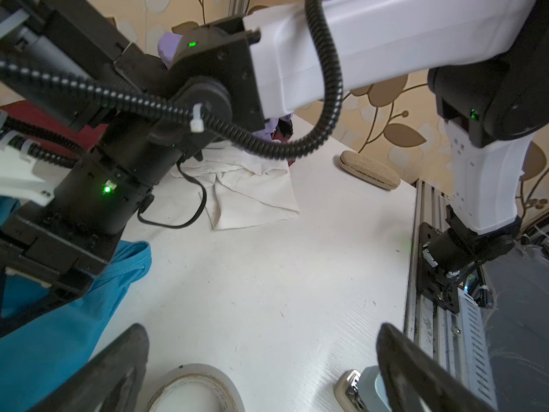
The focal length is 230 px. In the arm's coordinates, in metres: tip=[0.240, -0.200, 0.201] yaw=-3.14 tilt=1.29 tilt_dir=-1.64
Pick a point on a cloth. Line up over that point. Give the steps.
Cloth: at (2, 374)
Where the gripper would land: below the image
Error right in the image ~ -0.178 m
Error up in the image ~ 0.017 m
Image right, in the arm's axes = (cos(yaw), sin(yaw)) = (cos(-3.14), sin(-3.14)) = (-1.000, -0.002)
Image up, in the arm's axes = (-sin(yaw), cos(yaw)) = (0.002, -1.000)
Move = error right * image right + error up * image up = -0.178 * (-1.000, -0.002) + 0.017 * (0.002, -1.000) = (0.178, -0.017) m
Target = tip + move = (0.240, -0.200) + (0.178, -0.017) = (0.418, -0.217) m
Length of the move = sqrt(0.178**2 + (-0.017)**2) = 0.179 m
Lined up to begin with (within 0.02 m)? 0.179 >= 0.02, so no
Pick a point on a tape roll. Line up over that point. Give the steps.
Tape roll: at (194, 374)
Where the gripper would land: below the image
Error right in the image ~ -0.022 m
Error up in the image ~ 0.018 m
Image right, in the arm's axes = (cos(yaw), sin(yaw)) = (cos(-3.14), sin(-3.14)) = (-1.000, -0.002)
Image up, in the arm's axes = (-sin(yaw), cos(yaw)) = (0.002, -1.000)
Move = error right * image right + error up * image up = -0.022 * (-1.000, -0.002) + 0.018 * (0.002, -1.000) = (0.022, -0.018) m
Target = tip + move = (0.240, -0.200) + (0.022, -0.018) = (0.262, -0.218) m
Length of the move = sqrt(0.022**2 + (-0.018)**2) = 0.028 m
Lined up to begin with (within 0.02 m)? 0.028 >= 0.02, so no
